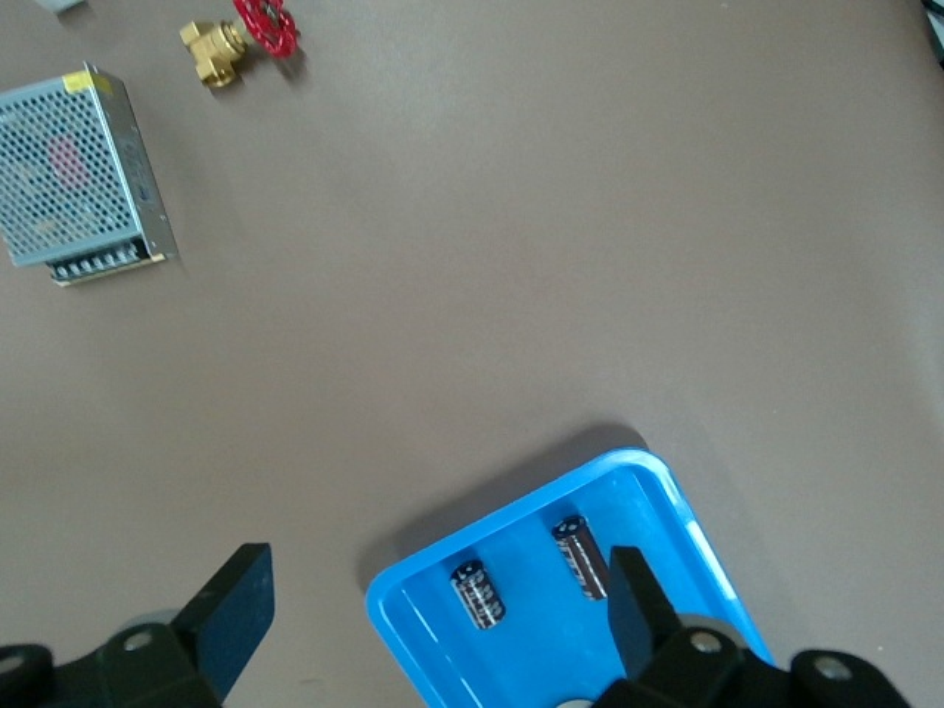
tool tip to the electrolytic capacitor at pixel (474, 586) along axis: 10.7 inches
the electrolytic capacitor at pixel (474, 586) left-right offset from the jaws: right: 0.3 inches
the electrolytic capacitor at pixel (474, 586) vert. offset from the gripper axis, wrist cam: down: 5.5 inches
